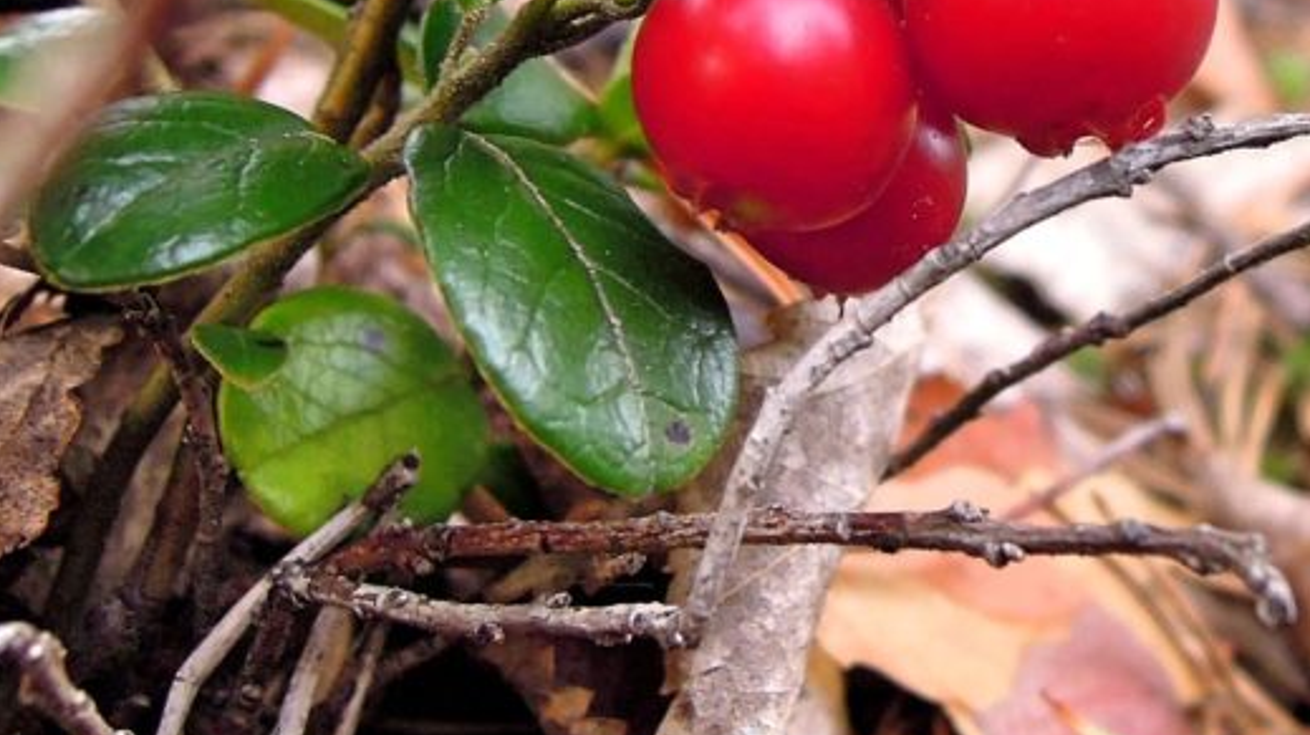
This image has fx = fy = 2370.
The bare twig at (1245,261) lies at roughly 77 mm from the camera.
Measured from the camera, the thin branch at (831,529) is 75 mm away.
The distance from the camera to the spot at (39,435) is 81 mm.
The spot at (29,362) is at a depth of 82 mm.
From the look of it, the spot at (104,645) is 80 mm from the camera.
The spot at (273,402) has a depth from the camera of 79 mm.
distance from the thin branch at (831,529) to the bare twig at (1245,261) is roughly 16 mm
